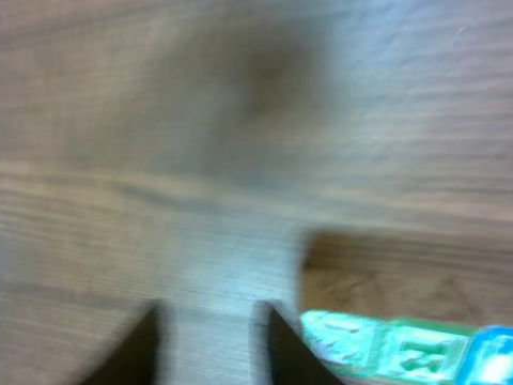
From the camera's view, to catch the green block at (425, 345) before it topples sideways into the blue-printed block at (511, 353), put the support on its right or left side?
right
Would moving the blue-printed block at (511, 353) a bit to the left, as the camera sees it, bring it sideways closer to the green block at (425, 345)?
yes
